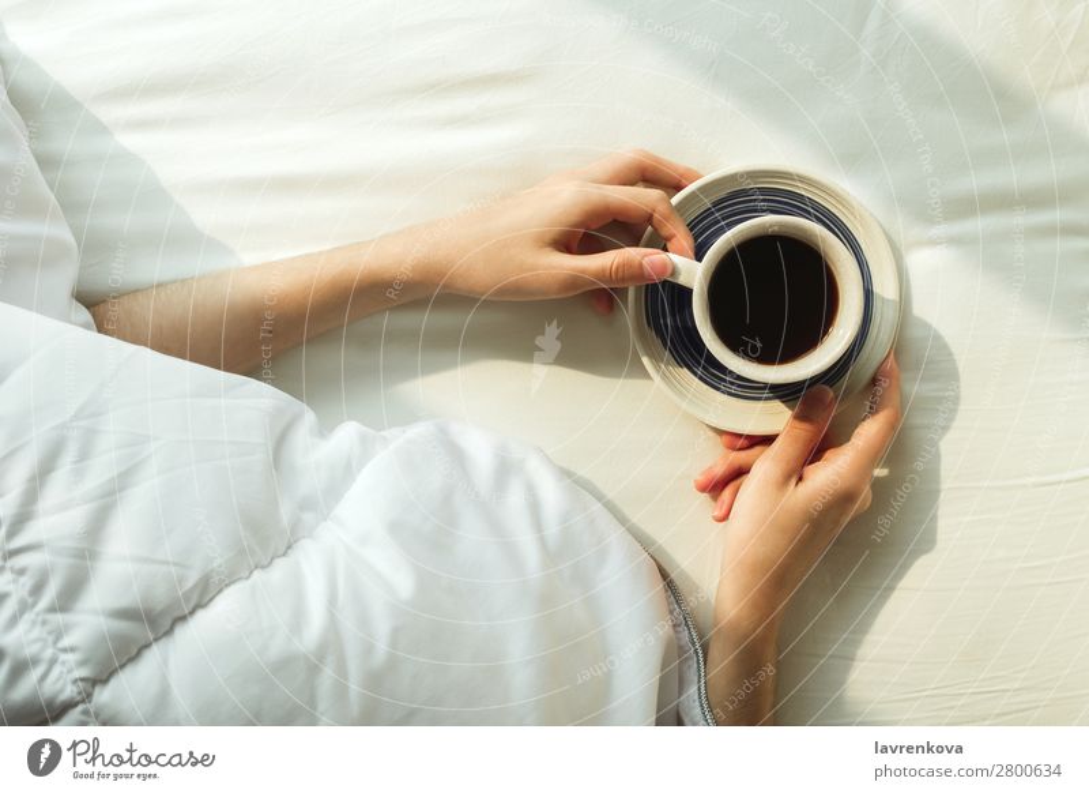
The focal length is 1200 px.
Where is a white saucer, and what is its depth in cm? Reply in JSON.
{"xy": [758, 202], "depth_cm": 71.0}
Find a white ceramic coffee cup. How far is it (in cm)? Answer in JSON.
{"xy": [835, 267], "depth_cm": 66.8}
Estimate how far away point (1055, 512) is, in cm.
71.7
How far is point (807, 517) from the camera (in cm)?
70.6
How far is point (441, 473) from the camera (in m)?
0.677
